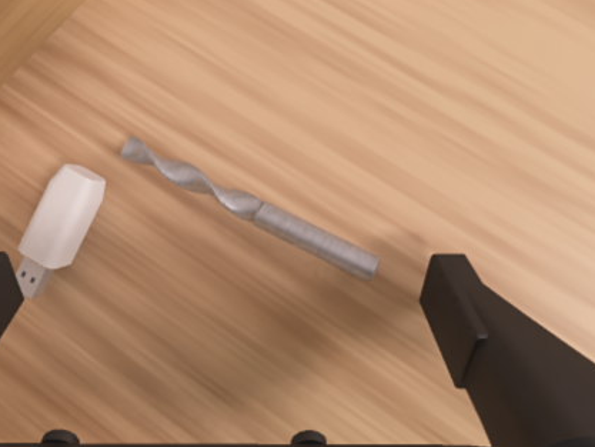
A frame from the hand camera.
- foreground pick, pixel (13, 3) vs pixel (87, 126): pixel (13, 3)
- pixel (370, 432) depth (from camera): 134 mm
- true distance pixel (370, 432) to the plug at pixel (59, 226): 108 mm
